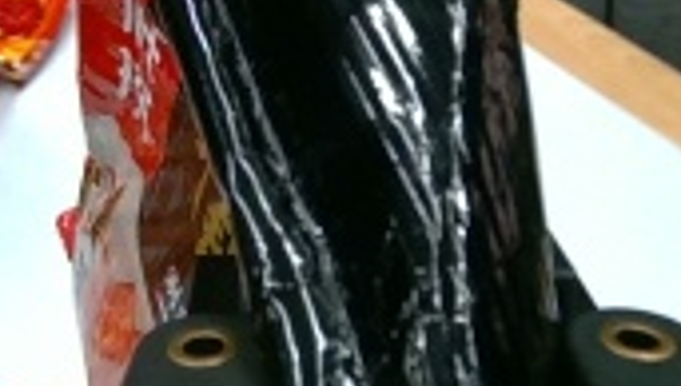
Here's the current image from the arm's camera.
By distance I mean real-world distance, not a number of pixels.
spatial distance the spot at pixel (575, 117) to the spot at pixel (563, 49)	6.7 centimeters
closer to camera (the spot at pixel (575, 117) vs the spot at pixel (328, 364))	the spot at pixel (328, 364)
d(the spot at pixel (328, 364), the spot at pixel (671, 13))	175.4 centimeters
less depth (the spot at pixel (161, 189) vs the spot at pixel (555, 33))	the spot at pixel (161, 189)
closer one (the spot at pixel (563, 49), the spot at pixel (671, 13))	the spot at pixel (563, 49)
real distance the spot at pixel (579, 21) to the spot at pixel (555, 33)	2.5 centimeters
the spot at pixel (579, 21) z-depth	54.8 centimeters
